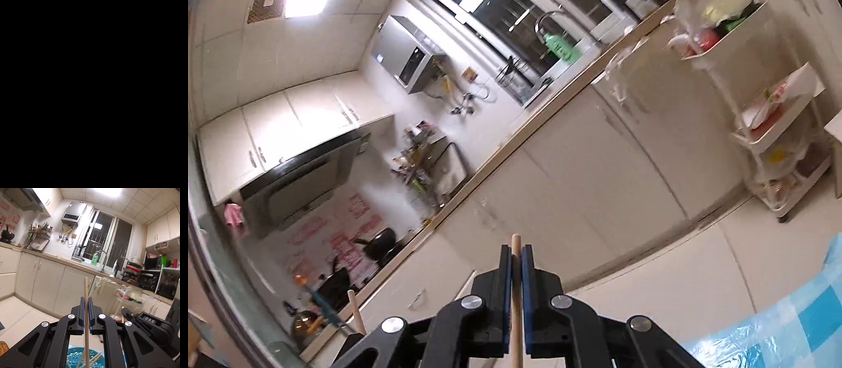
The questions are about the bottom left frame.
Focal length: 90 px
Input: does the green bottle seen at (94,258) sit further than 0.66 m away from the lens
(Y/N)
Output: Y
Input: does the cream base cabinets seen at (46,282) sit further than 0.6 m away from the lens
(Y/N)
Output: Y
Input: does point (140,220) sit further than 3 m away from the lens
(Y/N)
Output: N
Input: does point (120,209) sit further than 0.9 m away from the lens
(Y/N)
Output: Y
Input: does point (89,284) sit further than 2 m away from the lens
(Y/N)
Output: N
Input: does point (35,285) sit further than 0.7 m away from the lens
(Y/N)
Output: Y
